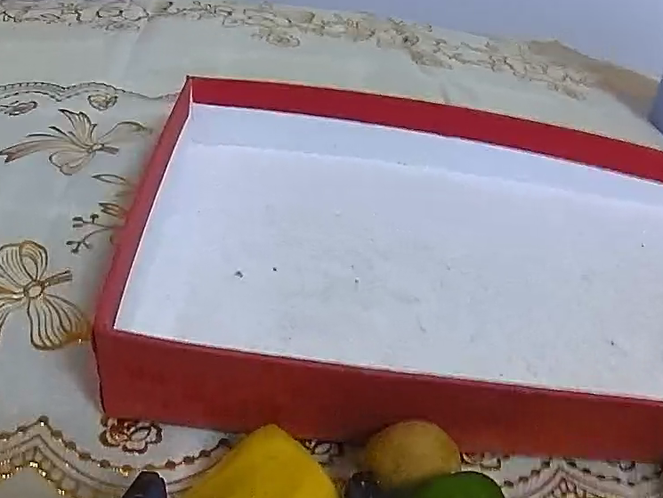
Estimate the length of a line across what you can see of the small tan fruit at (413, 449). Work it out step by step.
Actual span ≈ 2.4 cm
Edge pixels: (365, 464), (451, 439)
Span in the image = sqrt((451 - 365)^2 + (464 - 439)^2) = 90 px
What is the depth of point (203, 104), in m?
0.308
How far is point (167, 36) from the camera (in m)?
0.437
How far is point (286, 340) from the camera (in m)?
0.217
